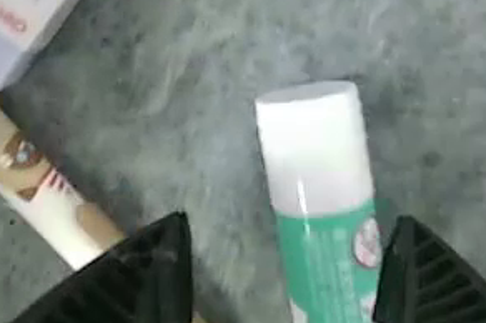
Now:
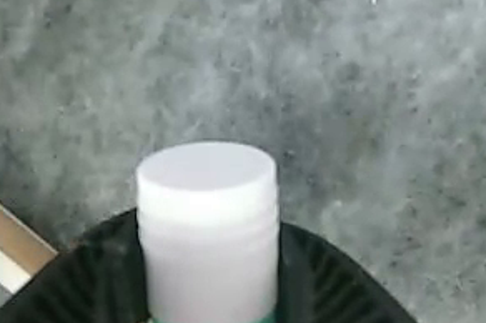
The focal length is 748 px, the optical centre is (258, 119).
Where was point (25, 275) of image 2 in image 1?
hidden
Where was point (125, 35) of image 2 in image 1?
[242, 105]
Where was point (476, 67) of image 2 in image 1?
out of view
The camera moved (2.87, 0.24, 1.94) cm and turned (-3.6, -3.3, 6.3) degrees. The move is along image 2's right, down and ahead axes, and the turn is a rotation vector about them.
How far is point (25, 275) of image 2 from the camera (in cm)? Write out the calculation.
Same point in image 1: hidden, so can't triangulate
Depth: about 13.6 cm
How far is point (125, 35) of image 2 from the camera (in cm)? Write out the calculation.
Same point in image 1: (242, 105)
Lens distortion: small
With the camera's turn undone = (242, 105) rotated by (3.6, 3.3, -6.3) degrees = (281, 57)
Shift in x = 281 - 125 = 156 px
Pixels from centre = 281 - 258 = 23 px
Depth = (focal length * move right - pixels from centre * move ahead) / shift = (748 * 2.87 - 23 * 1.94) / 156 = (2146.76 - 44.62) / 156 = 2102.14 / 156 = 13.5 cm
